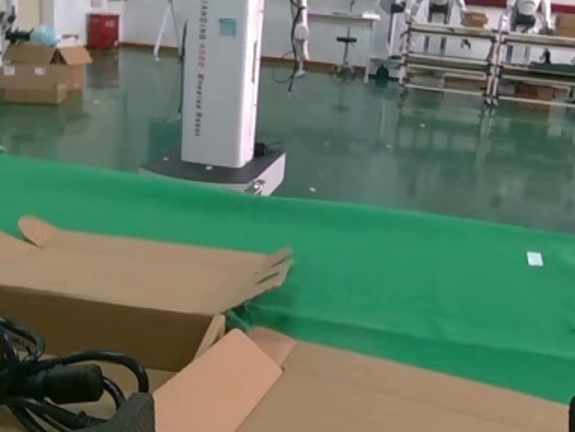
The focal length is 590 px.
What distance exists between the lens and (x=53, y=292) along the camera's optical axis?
470 mm

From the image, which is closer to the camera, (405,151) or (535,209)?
(535,209)

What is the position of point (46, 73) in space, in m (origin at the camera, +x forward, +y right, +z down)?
(4.876, -1.987, -1.178)

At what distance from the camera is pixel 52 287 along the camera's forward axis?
0.484 m

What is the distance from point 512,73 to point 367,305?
18.746 ft

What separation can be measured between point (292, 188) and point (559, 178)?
179.3 cm

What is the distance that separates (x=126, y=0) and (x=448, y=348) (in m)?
7.468

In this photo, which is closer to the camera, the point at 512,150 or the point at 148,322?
the point at 148,322

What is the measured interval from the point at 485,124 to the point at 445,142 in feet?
2.797

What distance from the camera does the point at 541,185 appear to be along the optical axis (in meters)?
3.591

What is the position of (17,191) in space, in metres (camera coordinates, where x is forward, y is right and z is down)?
(0.812, -0.363, -0.035)

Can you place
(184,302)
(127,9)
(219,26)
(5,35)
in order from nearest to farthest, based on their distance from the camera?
(184,302), (219,26), (5,35), (127,9)

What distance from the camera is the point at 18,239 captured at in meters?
0.666

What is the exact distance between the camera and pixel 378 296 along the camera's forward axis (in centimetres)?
59.7

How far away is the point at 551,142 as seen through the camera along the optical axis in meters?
4.579

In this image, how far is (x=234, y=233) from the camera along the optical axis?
0.729m

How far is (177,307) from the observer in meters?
0.470

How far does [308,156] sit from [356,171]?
387mm

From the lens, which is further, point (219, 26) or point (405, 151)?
point (405, 151)

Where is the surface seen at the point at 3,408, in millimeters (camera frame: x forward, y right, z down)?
(418, -191, 129)

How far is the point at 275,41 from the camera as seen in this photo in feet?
20.691

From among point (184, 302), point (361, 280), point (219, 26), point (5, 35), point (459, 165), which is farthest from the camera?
point (5, 35)

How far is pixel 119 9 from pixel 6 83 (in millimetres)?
2739
